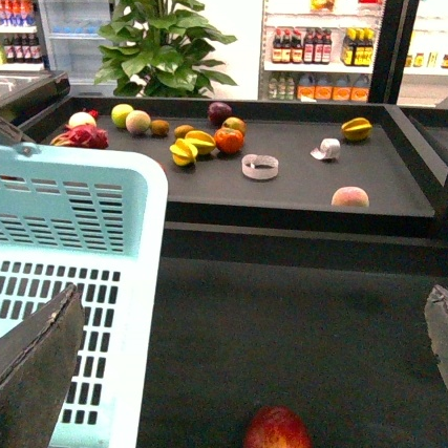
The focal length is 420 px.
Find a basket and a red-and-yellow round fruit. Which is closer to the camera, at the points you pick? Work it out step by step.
Basket: at (11, 175), depth: about 38.7 cm
Red-and-yellow round fruit: at (275, 429), depth: about 46.9 cm
Comparison: 38.7 < 46.9
Answer: basket
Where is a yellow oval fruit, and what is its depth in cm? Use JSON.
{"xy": [200, 140], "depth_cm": 123.9}
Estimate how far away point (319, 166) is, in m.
1.20
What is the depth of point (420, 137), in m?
1.23
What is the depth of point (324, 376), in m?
0.61
